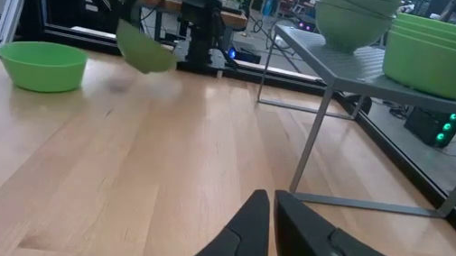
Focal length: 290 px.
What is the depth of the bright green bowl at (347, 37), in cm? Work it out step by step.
Actual size ≈ 9.4 cm
Edges: (317, 22), (377, 37)
Size in the image = √((377 − 317)² + (37 − 22)²) = 62 px
Depth = focal length × actual size ÷ size in the image = 290 × 9.4 ÷ 62 = 44.0 cm
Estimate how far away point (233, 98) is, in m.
0.638
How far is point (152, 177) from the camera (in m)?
0.352
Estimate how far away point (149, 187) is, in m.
0.337
